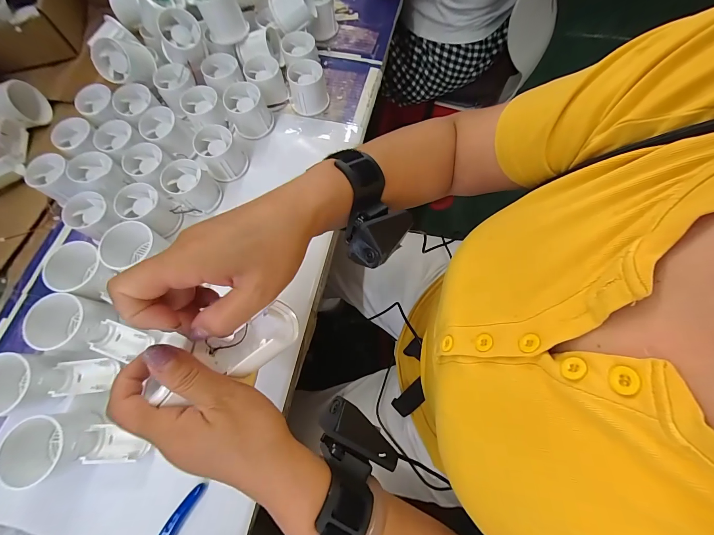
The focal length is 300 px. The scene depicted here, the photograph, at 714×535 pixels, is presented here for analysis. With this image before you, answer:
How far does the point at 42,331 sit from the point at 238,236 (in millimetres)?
314

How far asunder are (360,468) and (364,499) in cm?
2.1

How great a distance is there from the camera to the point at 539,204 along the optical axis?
0.209 meters

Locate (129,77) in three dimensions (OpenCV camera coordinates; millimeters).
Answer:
(-305, -255, 406)

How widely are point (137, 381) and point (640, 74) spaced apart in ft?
1.183

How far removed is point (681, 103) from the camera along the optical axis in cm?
15.4

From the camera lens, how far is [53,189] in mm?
388

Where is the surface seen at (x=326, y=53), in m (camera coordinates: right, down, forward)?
(-0.050, -0.353, 0.501)

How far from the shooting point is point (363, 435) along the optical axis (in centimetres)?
24.3

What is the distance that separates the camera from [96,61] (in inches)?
15.66

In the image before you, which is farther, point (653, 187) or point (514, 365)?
point (514, 365)

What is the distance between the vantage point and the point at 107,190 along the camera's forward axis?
1.276 ft

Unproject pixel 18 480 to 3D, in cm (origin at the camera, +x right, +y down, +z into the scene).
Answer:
(-31.7, 20.0, 28.4)

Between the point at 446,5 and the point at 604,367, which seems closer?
the point at 604,367

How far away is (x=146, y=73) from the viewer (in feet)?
1.363

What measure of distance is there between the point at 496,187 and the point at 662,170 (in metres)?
0.159

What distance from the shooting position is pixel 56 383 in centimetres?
32.5

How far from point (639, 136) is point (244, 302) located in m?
0.244

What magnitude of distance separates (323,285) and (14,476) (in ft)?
1.133

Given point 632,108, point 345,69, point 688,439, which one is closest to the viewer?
point 688,439

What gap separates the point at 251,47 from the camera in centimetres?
43.6

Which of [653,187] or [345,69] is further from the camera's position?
[345,69]

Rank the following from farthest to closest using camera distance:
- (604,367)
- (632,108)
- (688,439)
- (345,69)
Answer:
1. (345,69)
2. (632,108)
3. (604,367)
4. (688,439)
